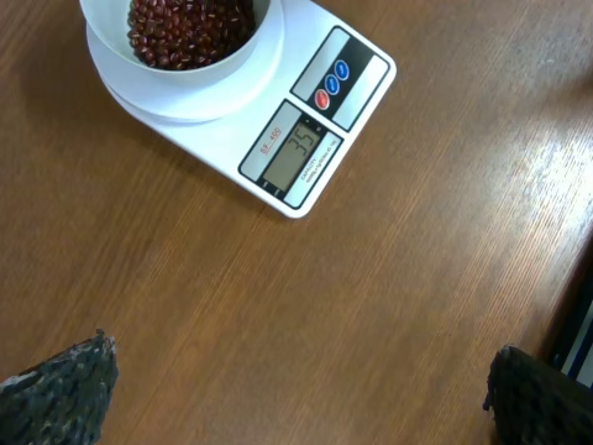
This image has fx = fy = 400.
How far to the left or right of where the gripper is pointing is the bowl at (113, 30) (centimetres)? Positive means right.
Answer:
-13
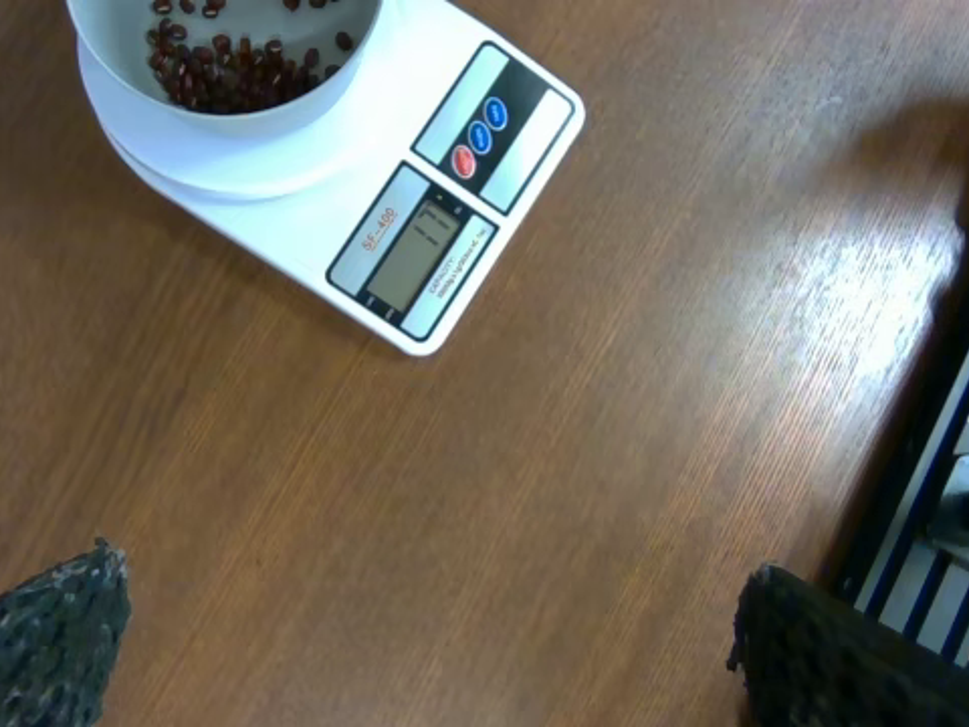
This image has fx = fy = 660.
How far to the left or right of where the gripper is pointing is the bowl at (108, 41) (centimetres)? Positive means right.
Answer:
-13
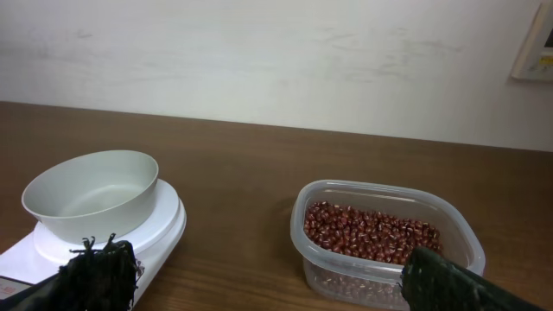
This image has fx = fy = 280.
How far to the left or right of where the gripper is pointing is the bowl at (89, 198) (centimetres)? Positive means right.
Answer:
-22
